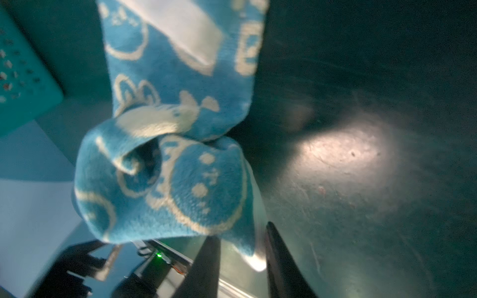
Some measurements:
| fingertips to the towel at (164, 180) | left: 3.7 cm; up: 3.2 cm; forward: 0.6 cm |
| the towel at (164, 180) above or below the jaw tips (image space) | above |
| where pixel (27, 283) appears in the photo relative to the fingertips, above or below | below |
